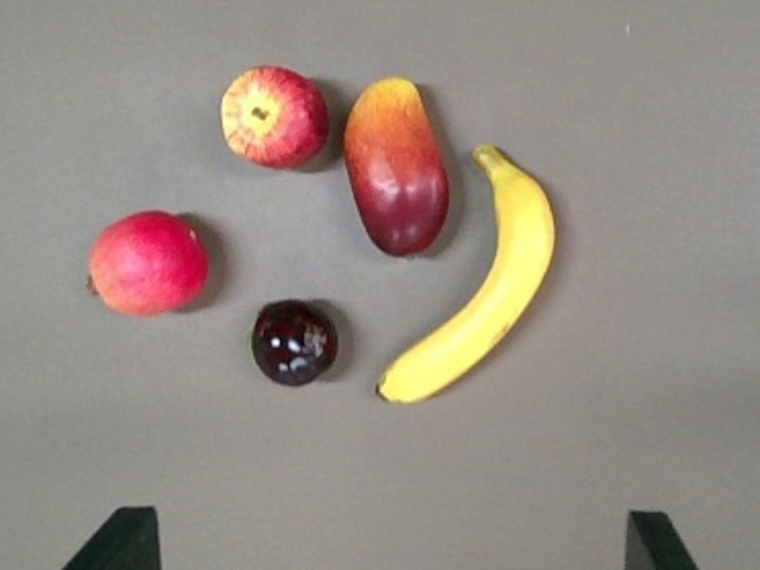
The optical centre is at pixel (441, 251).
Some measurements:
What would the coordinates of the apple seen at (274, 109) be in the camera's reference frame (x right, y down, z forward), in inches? (-4.3, -3.7, 20.6)
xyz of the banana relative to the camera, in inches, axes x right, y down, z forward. (0.6, 2.3, 20.9)
